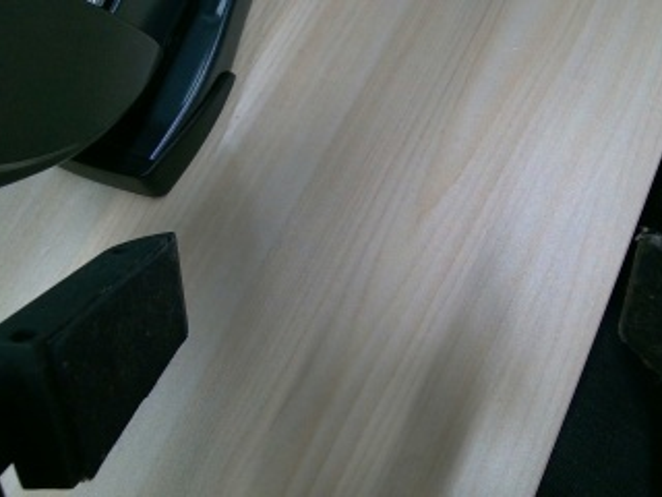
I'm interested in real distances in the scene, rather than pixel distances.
A straight line from the point at (x=174, y=34) to the point at (x=656, y=460) would be 8.5 in long.
In camera coordinates, the point at (x=656, y=460) has a depth of 5.7 in.
Looking at the point at (x=152, y=301) and the point at (x=174, y=34), the camera sits closer to the point at (x=152, y=301).
The 3D distance between the point at (x=280, y=382) and the point at (x=176, y=375) comes to 1.3 in.
